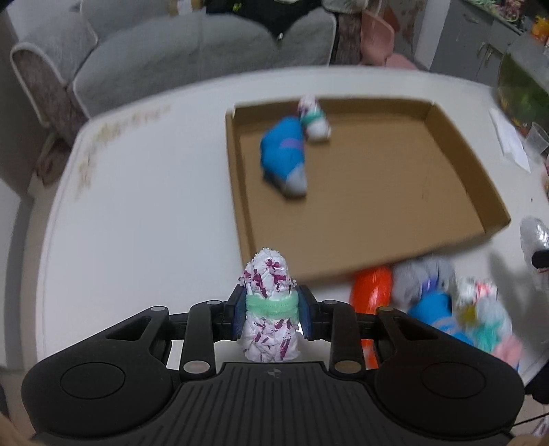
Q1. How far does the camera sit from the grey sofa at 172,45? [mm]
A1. 656

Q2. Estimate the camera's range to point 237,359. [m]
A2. 0.209

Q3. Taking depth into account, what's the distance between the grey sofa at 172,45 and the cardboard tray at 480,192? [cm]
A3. 100.2

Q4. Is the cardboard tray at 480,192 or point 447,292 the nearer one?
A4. point 447,292

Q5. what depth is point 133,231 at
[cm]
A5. 26.1

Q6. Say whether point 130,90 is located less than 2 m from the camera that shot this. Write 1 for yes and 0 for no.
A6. 1

